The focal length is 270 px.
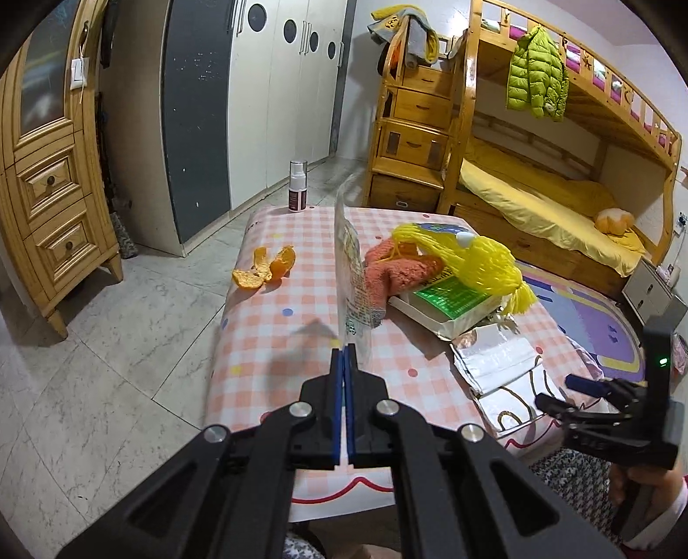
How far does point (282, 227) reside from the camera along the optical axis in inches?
17.12

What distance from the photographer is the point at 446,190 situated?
1.320 m

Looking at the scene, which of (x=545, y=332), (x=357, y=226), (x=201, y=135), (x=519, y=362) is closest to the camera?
(x=519, y=362)

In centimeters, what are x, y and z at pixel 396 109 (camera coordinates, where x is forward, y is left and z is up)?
(171.8, -39.6, 128.3)

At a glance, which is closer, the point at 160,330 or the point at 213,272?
the point at 160,330

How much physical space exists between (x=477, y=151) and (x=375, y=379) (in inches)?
96.11

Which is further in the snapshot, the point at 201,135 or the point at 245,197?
the point at 245,197

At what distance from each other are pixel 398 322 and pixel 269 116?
1511mm

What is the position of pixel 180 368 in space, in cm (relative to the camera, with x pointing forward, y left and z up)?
(63.8, 46.7, -24.9)

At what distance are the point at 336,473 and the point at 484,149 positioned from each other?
101.92 inches

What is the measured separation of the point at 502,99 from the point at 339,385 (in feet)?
9.878

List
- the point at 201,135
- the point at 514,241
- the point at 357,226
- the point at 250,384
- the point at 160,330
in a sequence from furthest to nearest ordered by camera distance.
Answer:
the point at 514,241 > the point at 201,135 > the point at 160,330 > the point at 357,226 > the point at 250,384

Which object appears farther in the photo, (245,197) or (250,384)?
(245,197)

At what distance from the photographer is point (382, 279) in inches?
10.96

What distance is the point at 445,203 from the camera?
135.8cm

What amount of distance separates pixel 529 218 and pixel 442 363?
139.2 cm

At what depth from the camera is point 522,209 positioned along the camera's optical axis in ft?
3.913

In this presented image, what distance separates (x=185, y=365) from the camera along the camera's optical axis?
0.651 m

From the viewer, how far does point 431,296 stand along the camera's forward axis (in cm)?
27.8

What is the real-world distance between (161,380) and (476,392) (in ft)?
2.500

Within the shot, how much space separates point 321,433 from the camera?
69 millimetres

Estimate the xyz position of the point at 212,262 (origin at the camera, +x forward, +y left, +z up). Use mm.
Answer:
(1034, 551, 76)

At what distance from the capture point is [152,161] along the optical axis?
0.768m
